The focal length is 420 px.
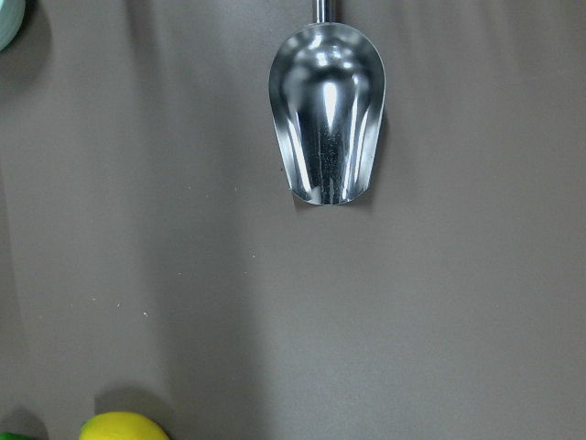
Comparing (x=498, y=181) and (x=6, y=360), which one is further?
(x=6, y=360)

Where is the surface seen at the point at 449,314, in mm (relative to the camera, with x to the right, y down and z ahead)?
(136, 85, 373)

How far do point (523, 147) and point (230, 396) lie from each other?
343 millimetres

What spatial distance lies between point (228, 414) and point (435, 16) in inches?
15.94

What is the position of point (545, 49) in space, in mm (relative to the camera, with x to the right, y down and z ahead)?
(222, -150, 373)

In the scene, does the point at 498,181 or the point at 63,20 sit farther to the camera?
the point at 63,20

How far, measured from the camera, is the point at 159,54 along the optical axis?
399 millimetres

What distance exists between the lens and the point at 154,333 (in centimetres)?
39.1

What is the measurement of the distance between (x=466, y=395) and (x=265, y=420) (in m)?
0.178

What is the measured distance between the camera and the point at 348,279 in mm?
380

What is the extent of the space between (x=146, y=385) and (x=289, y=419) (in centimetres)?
13.5

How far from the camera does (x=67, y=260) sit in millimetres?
399

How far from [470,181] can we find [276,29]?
0.223m

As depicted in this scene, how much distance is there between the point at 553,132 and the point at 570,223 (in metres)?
0.081

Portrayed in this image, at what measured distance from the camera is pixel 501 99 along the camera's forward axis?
37.5 centimetres

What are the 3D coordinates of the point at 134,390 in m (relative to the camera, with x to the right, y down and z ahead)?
(-0.148, 0.158, 0.391)

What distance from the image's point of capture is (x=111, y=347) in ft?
1.290

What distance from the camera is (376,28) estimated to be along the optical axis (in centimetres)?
38.5

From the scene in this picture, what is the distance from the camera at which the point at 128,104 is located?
0.399 m

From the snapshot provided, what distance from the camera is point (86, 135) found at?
0.402 meters
